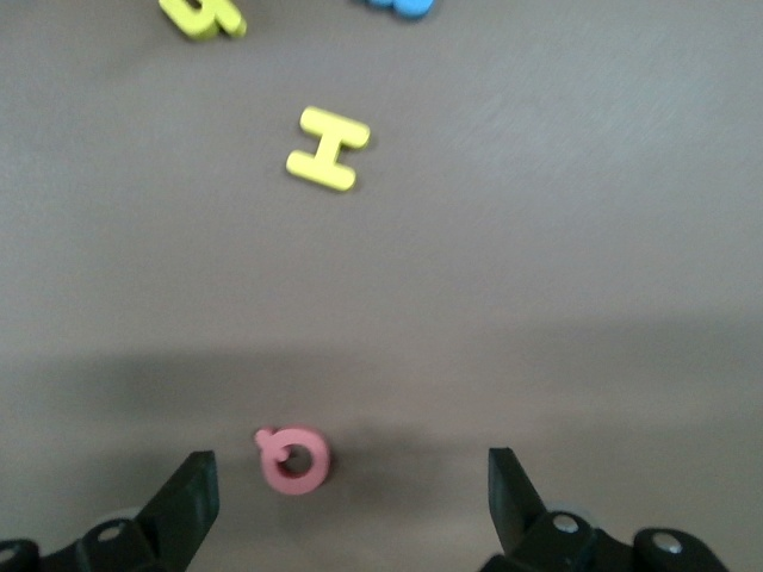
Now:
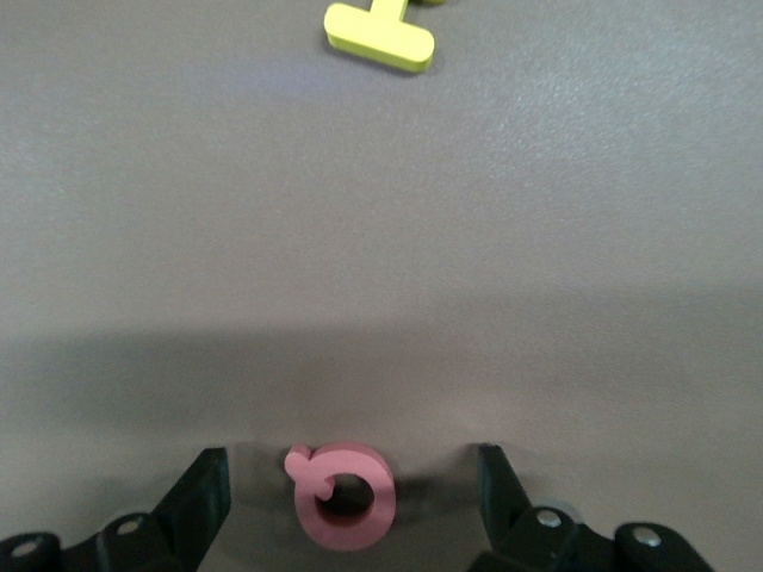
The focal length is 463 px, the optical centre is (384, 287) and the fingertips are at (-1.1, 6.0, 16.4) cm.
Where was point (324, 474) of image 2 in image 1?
[281, 444]
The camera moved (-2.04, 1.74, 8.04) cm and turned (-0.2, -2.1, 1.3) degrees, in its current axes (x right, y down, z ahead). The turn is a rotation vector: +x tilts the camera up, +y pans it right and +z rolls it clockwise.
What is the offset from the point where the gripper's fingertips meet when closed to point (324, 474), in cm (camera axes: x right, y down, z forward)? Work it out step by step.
In image 1: (281, 444)
Lens distortion: small
Without the rotation = (281, 444) rotated by (0.2, 2.1, -1.3) degrees = (302, 443)
Parallax in y = 443 - 474 = -31 px
Pixels from centre = 443 - 287 = 156 px
Depth = (focal length * move down - pixels from centre * move ahead) / parallax = (463 * 1.74 - 156 * 8.04) / (-31) = (805.62 - 1254.24) / (-31) = -448.62 / (-31) = 14.5 cm
Right of the camera = (x - centre x) * depth / focal length = (324 - 384) * 14.5 / 463 = -1.9 cm
Down from the camera = (y - centre y) * depth / focal length = (474 - 287) * 14.5 / 463 = 5.9 cm
From the fingertips = (right, down, depth) - fingertips = (-1.9, 5.9, 14.5) - (-1.1, 6.0, 16.4) = (-0.8, -0.1, -1.9) cm
Would the fingertips close on that exact spot? yes
